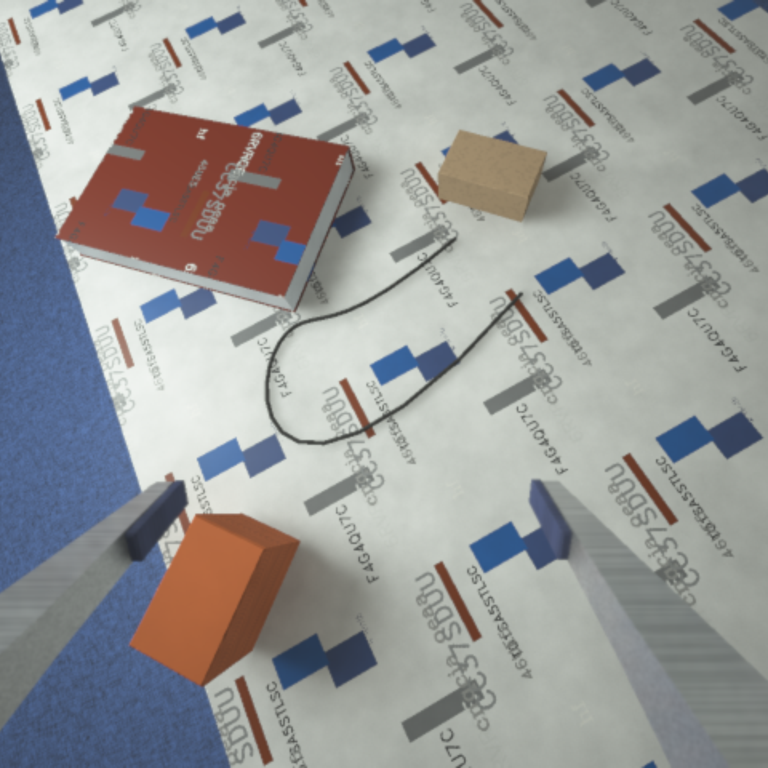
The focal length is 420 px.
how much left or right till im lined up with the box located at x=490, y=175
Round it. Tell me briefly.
Roughly 4 inches right.
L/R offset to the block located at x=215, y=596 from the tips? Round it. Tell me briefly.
Roughly 4 inches left for the block located at x=215, y=596.
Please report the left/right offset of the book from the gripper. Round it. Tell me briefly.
6 inches left, more or less.
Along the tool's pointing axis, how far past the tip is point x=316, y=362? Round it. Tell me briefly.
About 10 inches, forward only.
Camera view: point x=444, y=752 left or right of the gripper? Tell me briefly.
From what I can see, right.
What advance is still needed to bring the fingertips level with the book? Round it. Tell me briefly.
13 inches along the approach axis.
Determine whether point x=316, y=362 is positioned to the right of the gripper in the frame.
Nope.
